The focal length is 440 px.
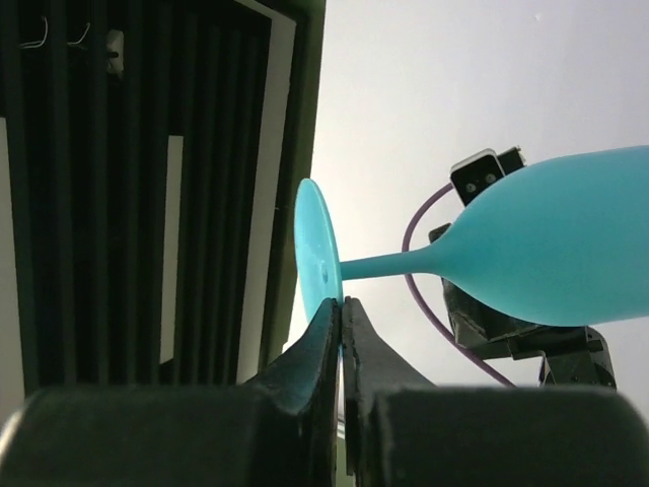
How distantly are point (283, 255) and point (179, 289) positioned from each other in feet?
2.31

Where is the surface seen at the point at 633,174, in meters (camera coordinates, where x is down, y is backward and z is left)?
(-0.027, -0.162, -0.119)

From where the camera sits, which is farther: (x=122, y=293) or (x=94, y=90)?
(x=122, y=293)

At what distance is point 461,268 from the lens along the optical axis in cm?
18.0

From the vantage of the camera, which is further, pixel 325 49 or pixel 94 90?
pixel 94 90

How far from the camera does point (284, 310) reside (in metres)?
2.96

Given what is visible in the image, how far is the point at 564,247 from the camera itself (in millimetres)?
162

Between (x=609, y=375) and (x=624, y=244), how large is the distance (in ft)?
0.90

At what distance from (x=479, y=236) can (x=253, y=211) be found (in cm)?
253.1

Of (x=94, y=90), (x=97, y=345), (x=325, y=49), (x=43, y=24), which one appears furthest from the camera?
(x=97, y=345)

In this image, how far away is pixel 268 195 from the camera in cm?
264.0

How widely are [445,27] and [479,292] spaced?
0.64m

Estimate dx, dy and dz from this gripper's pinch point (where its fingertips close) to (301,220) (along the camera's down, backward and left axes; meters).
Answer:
(-0.030, -0.037, 0.016)

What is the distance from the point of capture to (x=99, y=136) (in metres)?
1.63

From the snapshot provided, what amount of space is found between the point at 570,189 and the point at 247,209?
2.50 metres

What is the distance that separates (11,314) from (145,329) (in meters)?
0.67

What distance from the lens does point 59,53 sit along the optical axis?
4.670 ft

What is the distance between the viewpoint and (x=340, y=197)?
33.17 inches

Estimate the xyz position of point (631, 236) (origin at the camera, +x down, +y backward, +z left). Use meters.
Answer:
(-0.002, -0.156, -0.114)

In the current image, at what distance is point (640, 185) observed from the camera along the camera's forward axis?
0.16 meters

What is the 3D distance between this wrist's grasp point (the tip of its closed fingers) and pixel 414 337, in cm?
71.8

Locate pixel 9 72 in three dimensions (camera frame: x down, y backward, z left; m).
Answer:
(-0.499, -1.318, 0.919)

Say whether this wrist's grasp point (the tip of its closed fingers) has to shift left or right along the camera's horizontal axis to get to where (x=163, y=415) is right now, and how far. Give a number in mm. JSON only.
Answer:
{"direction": "left", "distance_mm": 18}

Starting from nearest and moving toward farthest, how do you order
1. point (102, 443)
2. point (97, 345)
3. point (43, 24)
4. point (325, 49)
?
point (102, 443)
point (325, 49)
point (43, 24)
point (97, 345)

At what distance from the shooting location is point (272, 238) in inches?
107.04

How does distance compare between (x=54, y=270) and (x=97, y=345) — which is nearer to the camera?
(x=54, y=270)

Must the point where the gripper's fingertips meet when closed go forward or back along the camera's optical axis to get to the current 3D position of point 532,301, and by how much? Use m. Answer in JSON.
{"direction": "forward", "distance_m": 0.024}
